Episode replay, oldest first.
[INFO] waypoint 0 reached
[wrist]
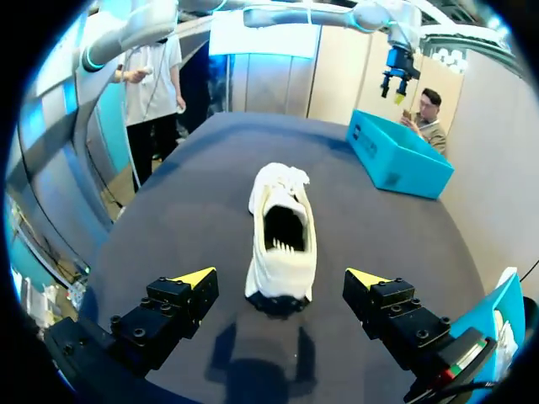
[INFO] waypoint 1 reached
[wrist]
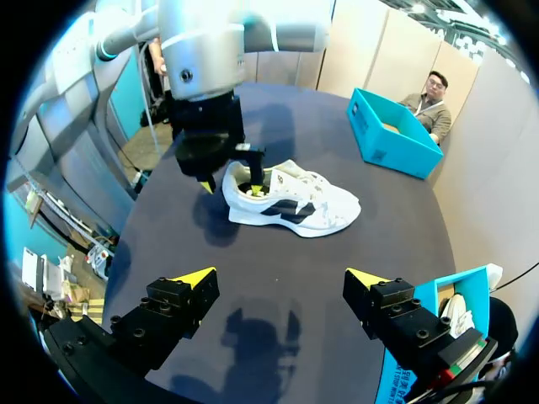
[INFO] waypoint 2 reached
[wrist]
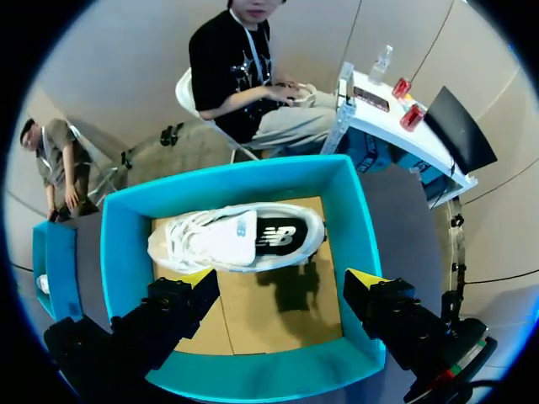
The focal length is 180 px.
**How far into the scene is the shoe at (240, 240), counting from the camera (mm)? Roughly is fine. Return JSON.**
{"answer_mm": 200}

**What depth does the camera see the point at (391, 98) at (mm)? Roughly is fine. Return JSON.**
{"answer_mm": 573}

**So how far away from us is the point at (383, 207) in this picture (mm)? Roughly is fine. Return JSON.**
{"answer_mm": 353}

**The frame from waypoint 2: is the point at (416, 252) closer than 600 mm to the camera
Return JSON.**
{"answer": true}

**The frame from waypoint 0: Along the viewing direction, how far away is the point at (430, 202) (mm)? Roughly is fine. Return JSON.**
{"answer_mm": 443}

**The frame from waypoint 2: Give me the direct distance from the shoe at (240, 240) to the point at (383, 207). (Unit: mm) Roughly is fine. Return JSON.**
{"answer_mm": 320}

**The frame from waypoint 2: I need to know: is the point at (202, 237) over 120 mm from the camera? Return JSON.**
{"answer": true}

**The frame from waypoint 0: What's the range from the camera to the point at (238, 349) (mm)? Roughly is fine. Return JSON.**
{"answer_mm": 166}

